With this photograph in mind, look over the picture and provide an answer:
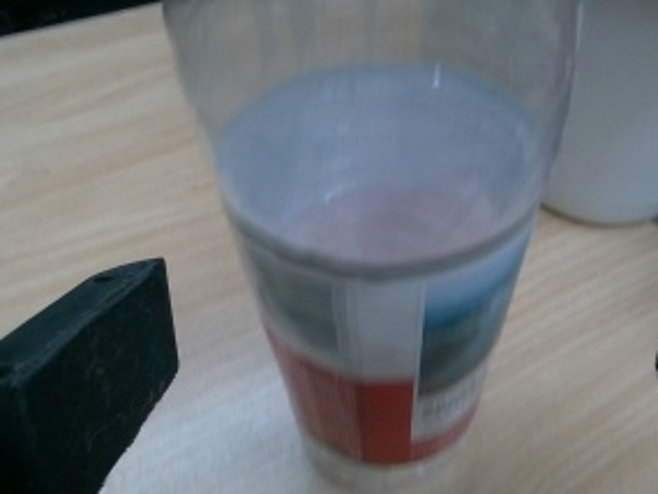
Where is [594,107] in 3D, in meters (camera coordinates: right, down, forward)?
(0.110, -0.058, 0.199)

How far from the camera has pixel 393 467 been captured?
0.15 metres

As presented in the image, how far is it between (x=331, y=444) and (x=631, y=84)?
0.17 metres

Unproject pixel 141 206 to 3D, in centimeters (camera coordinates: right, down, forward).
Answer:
(-9.7, -2.1, 27.0)

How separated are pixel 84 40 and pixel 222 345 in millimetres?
291

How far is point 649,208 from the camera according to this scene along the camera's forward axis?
231mm

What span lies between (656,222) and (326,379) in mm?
214

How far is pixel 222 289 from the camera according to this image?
23.3cm

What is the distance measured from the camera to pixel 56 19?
1557mm

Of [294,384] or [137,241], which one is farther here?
[137,241]

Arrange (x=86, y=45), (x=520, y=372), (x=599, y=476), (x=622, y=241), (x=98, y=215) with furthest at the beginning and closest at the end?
(x=86, y=45), (x=98, y=215), (x=622, y=241), (x=520, y=372), (x=599, y=476)

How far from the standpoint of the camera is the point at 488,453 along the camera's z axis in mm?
178

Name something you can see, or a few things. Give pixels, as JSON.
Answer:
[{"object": "bottle", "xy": [386, 234]}]

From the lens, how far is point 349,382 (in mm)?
113

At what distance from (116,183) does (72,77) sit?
0.12 m

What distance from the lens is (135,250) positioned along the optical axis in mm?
251

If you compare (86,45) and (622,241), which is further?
(86,45)

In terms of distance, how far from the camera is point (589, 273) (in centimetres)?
22.6
